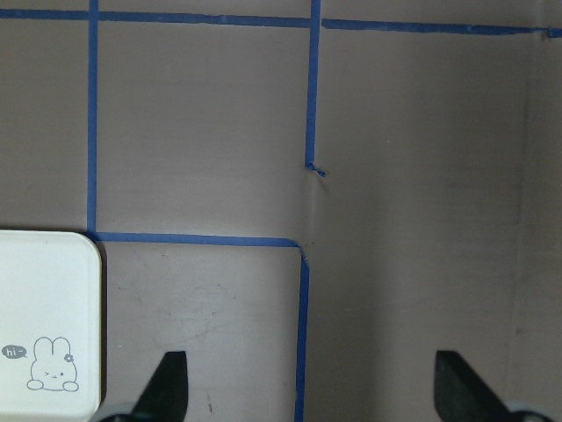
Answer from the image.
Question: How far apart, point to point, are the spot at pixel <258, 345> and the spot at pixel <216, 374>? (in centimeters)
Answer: 5.9

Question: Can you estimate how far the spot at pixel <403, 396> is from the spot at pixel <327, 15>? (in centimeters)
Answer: 43.6

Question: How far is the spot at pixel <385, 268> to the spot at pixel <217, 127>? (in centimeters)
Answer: 24.5

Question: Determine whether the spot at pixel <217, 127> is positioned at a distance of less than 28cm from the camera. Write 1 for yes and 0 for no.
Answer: 0

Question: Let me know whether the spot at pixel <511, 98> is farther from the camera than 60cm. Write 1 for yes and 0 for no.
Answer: 0

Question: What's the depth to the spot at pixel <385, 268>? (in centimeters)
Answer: 46.0

